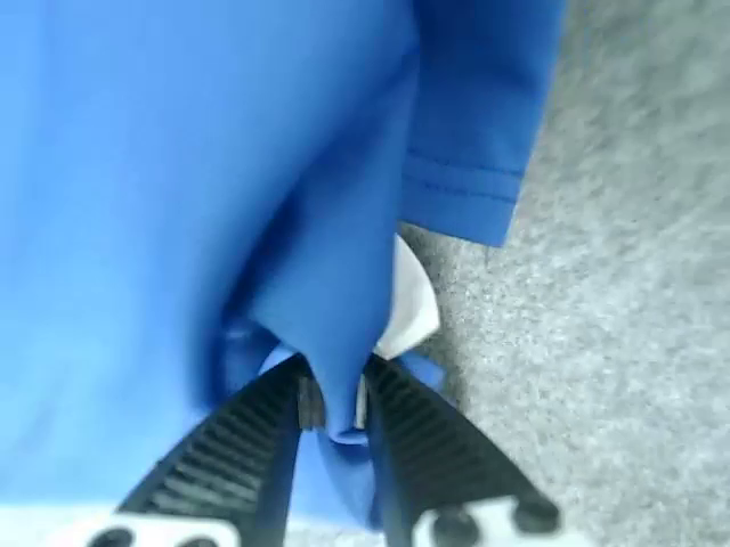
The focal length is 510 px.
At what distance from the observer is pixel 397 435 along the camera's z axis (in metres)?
0.099

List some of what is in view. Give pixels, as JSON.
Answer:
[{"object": "blue shirt", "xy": [193, 171]}]

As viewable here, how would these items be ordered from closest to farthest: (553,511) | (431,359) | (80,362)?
(553,511) → (80,362) → (431,359)

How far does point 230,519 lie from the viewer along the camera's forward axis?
79 millimetres

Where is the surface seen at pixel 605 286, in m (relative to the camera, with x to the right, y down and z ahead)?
(0.081, 0.004, 0.173)

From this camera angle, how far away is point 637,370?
185 mm

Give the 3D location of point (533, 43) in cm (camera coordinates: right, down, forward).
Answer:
(4.3, -5.8, 13.0)

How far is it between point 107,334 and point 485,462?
0.120m

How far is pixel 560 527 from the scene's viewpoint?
2.89 inches

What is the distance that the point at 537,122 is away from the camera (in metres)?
0.141

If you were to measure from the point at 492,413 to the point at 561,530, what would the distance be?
124mm

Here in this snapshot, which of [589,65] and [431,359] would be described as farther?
[431,359]

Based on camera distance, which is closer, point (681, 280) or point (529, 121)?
point (529, 121)

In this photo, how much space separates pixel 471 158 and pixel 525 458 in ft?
0.407

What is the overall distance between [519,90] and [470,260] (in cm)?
5.6

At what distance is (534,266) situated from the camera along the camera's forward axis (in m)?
0.170

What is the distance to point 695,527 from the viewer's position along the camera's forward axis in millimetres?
212

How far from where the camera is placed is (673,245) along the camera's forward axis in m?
0.167
